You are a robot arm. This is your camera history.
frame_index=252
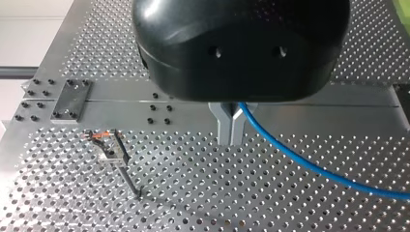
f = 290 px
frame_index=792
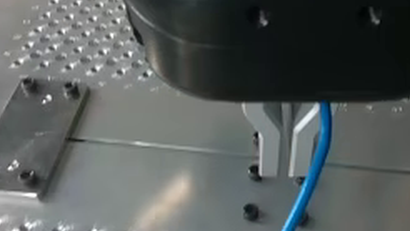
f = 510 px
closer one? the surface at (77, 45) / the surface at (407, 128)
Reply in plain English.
Comparing how far the surface at (77, 45) and the surface at (407, 128) are from the camera, the nearer is the surface at (407, 128).
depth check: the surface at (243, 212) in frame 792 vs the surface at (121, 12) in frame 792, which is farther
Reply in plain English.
Comparing the surface at (121, 12) in frame 792 and the surface at (243, 212) in frame 792, the more distant object is the surface at (121, 12) in frame 792.
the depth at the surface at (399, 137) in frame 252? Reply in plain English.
The scene depth at the surface at (399, 137) in frame 252 is 491 millimetres.
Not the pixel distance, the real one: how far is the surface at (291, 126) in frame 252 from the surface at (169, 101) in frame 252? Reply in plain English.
From the surface at (291, 126) in frame 252 to the surface at (169, 101) in frame 252 it is 226 millimetres.
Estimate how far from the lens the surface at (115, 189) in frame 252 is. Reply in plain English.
In camera coordinates, the surface at (115, 189) in frame 252 has a depth of 452 millimetres.
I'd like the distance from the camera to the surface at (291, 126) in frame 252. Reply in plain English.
The camera is separated from the surface at (291, 126) in frame 252 by 510 millimetres.
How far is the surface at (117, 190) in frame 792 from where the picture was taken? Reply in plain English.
The distance from the camera to the surface at (117, 190) in frame 792 is 324 millimetres.
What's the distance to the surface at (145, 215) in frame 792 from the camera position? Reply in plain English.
The range from the camera to the surface at (145, 215) in frame 792 is 310 millimetres.
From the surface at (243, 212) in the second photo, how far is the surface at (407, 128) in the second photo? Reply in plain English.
A straight line from the surface at (243, 212) in the second photo to the surface at (407, 128) in the second photo would be 137 millimetres long.
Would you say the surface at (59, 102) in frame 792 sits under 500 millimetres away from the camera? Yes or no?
yes
